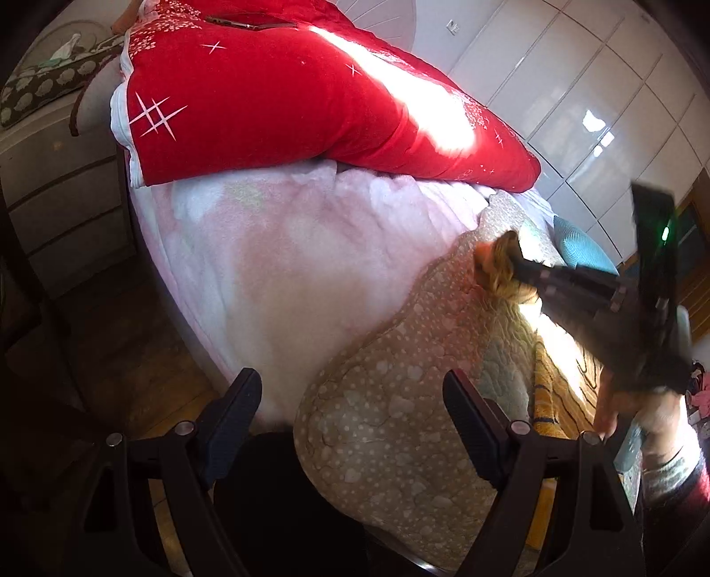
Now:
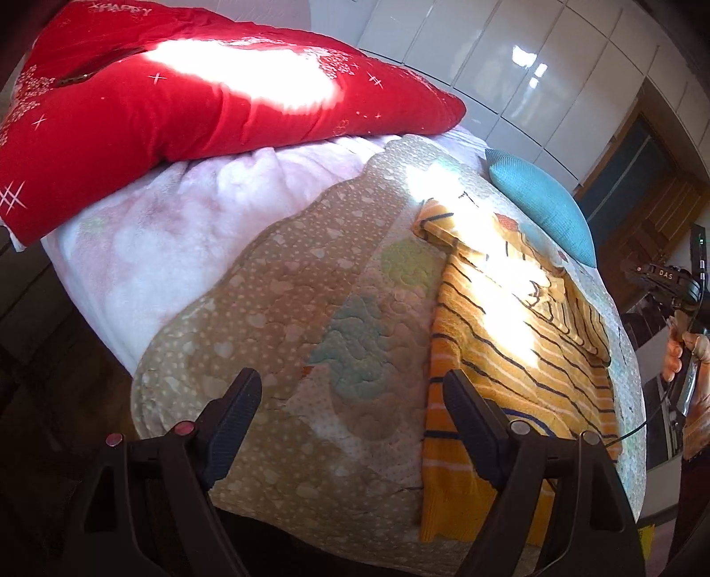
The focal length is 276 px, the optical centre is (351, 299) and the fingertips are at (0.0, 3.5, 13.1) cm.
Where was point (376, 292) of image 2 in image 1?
[502, 342]
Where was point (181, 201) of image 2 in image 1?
[345, 205]
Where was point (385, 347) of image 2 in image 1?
[511, 389]
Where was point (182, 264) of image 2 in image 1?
[368, 278]
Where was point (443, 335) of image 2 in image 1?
[543, 386]
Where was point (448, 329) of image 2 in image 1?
[546, 382]
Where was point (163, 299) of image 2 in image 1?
[351, 310]
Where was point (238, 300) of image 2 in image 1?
[422, 329]
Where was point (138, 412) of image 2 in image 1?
[305, 422]
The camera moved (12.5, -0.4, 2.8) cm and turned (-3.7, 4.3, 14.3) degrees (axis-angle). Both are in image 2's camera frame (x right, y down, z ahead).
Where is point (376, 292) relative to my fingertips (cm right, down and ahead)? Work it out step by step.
Same point in image 1: (502, 342)
Lens distortion: too large to triangulate
Depth by eye: about 24.7 cm
Right of the camera = (x - centre x) * depth / focal length = (376 - 351) * 24.7 / 276 = 2.2 cm
Down from the camera = (y - centre y) * depth / focal length = (292 - 299) * 24.7 / 276 = -0.6 cm
Offset = (right, down, depth) - fingertips = (2.2, -0.6, 24.7) - (0.0, 3.5, 13.1) = (2.2, -4.1, 11.6) cm
Between the fingers? no
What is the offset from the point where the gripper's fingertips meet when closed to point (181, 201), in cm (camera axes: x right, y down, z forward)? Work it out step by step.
Same point in image 1: (345, 205)
Lens distortion: too large to triangulate
Depth by eye: about 23.2 cm
Right of the camera: about -17.5 cm
Down from the camera: about -10.2 cm
Offset = (right, down, depth) - fingertips = (-17.5, -10.2, 23.2) - (0.0, 3.5, 13.1) = (-17.5, -13.7, 10.1) cm
Between the fingers? no
